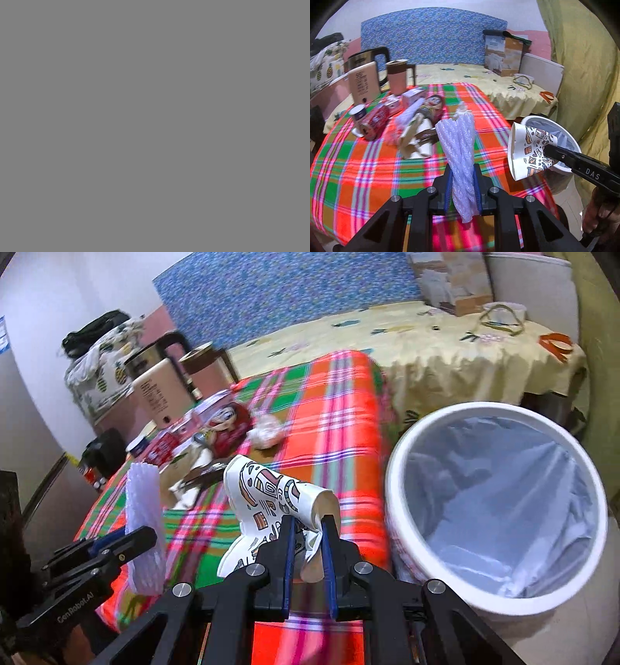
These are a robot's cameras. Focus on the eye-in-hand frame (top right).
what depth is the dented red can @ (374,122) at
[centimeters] 20.2 cm.
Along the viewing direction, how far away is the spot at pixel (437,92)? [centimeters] 42.1 cm.
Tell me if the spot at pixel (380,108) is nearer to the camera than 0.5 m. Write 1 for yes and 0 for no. 1
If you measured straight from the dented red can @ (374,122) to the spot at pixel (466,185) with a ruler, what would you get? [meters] 0.232 m.
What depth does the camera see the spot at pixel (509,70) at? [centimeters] 117.4 cm.
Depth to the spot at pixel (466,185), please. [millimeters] 98 mm.
